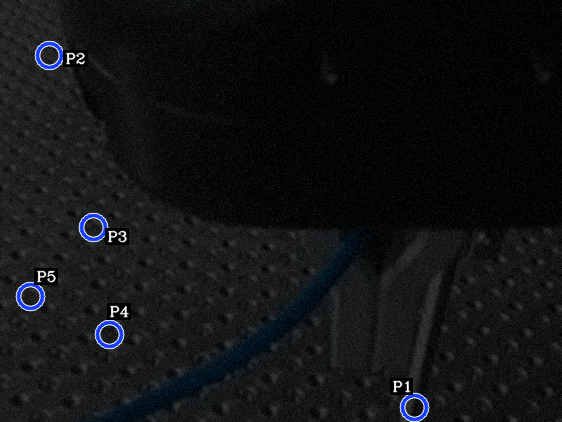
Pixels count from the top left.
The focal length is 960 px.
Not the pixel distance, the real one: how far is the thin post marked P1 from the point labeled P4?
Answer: 14.6 centimeters
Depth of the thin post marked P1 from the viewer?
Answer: 34.3 centimeters
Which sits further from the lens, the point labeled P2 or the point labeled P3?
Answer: the point labeled P2
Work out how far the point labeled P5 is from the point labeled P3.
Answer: 6.3 centimeters
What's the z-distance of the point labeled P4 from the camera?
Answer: 41.9 centimeters
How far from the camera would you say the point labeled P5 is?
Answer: 44.3 centimeters
